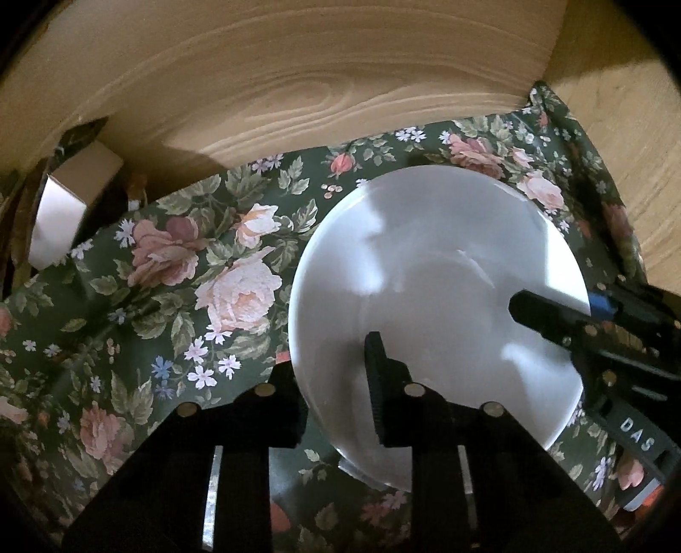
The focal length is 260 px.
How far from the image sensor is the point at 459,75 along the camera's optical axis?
0.17 metres

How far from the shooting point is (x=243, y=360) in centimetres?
12.9

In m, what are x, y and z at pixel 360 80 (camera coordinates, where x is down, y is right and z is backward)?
(-0.149, 0.015, -0.159)

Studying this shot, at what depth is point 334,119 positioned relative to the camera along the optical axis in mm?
186

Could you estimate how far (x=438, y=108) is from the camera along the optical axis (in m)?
0.20

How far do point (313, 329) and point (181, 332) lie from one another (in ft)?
0.30

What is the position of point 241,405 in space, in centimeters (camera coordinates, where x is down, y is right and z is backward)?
(4.0, -3.0, -6.9)

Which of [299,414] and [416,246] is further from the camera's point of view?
[416,246]

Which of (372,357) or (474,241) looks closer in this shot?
(372,357)

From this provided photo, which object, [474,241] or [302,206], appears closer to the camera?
[474,241]

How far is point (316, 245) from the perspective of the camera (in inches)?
3.98

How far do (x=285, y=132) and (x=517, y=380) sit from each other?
0.760ft

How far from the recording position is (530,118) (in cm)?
20.5

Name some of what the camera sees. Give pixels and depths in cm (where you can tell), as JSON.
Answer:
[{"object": "white plate", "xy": [438, 297], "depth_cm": 13.9}, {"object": "small white box", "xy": [64, 212]}, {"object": "wooden back wall", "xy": [297, 85], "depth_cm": 14.9}, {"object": "floral shelf liner", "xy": [178, 277], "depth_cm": 14.9}]

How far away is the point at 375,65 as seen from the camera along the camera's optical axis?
0.491ft

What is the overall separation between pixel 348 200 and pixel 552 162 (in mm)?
288

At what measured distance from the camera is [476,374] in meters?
0.12

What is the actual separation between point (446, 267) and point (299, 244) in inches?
3.60
